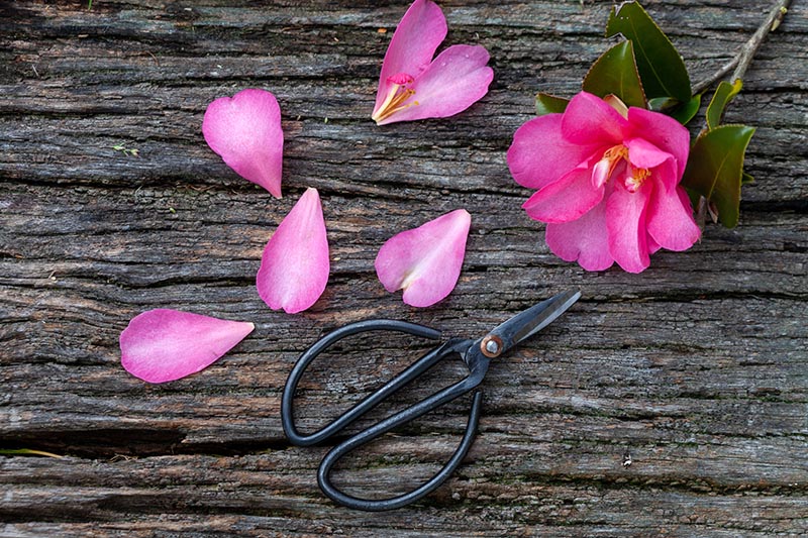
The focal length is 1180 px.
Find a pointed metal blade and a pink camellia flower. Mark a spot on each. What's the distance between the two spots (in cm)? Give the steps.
Pointed metal blade: at (526, 323), depth: about 51.5 cm
Pink camellia flower: at (605, 183), depth: about 50.2 cm
Offset across the image: about 6.8 cm
Depth offset = 51.5 - 50.2 = 1.3 cm
Straight-line distance = sqrt(offset across the image^2 + depth offset^2) = sqrt(6.8^2 + 1.3^2) = 6.9 cm
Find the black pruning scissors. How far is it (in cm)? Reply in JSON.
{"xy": [404, 416], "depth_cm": 51.2}
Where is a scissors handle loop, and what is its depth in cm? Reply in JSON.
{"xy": [404, 497], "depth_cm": 51.5}
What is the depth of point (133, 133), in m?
0.54
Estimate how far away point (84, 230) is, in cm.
54.0
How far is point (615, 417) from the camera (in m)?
0.53
